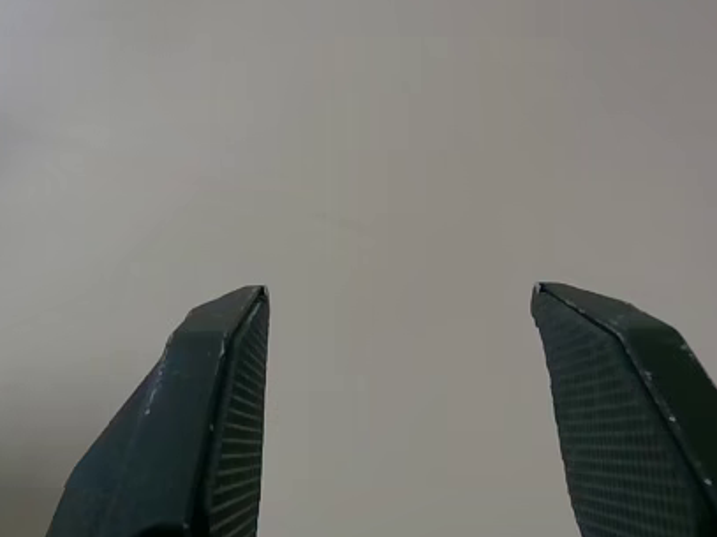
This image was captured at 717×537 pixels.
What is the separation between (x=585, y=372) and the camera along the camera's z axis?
8.6 cm

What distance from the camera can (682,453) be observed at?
2.55 inches

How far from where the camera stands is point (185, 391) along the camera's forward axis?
69 millimetres

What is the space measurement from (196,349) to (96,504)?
0.02 m

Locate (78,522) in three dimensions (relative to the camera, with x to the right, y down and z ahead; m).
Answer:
(-0.024, 0.022, 0.060)

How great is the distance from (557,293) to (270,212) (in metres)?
0.26

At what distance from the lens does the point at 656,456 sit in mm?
68

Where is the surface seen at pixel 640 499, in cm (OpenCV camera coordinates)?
(2.8, 2.3, 7.2)

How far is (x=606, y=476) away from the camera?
7.9cm

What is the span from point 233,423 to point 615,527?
4.3 centimetres

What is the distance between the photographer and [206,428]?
65 millimetres

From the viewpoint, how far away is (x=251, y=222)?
1.114 ft

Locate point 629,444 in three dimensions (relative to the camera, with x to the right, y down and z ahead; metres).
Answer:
(0.028, 0.018, 0.073)

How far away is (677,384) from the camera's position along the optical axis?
71mm

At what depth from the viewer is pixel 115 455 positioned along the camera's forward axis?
65 millimetres
